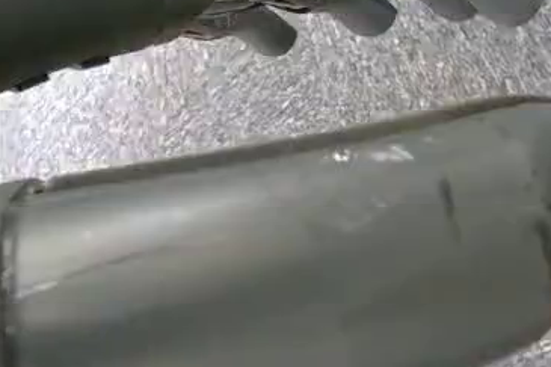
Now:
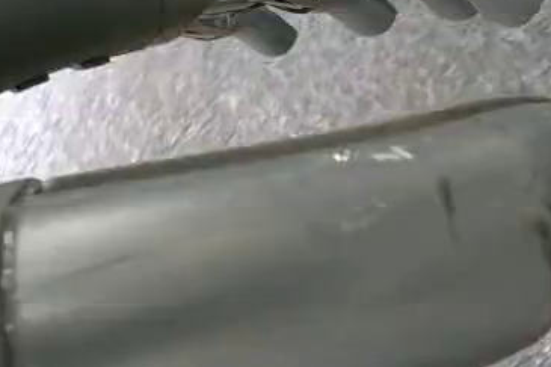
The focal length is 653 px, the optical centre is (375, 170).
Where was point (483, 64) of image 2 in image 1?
out of view
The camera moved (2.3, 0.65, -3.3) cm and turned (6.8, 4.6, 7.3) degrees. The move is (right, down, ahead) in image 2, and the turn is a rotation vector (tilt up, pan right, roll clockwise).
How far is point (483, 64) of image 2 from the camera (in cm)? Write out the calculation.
Match in image 1: out of view, so can't triangulate
Estimated depth ≈ 77.6 cm
